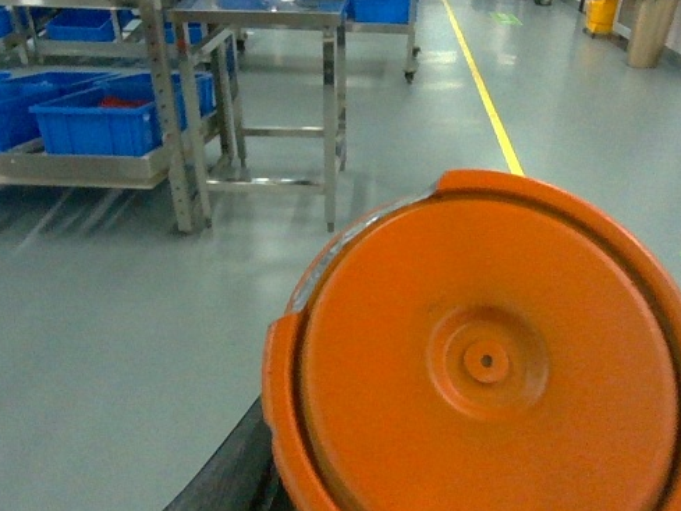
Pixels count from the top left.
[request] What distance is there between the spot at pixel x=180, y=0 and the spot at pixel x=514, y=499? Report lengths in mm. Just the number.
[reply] 2134
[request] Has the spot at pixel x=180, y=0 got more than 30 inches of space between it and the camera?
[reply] yes
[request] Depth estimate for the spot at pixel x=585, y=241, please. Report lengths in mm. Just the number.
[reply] 65
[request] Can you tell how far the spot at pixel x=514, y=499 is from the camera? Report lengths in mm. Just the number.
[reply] 66
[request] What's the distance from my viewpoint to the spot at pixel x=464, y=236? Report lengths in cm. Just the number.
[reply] 6.7
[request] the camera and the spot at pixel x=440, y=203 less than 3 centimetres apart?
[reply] no
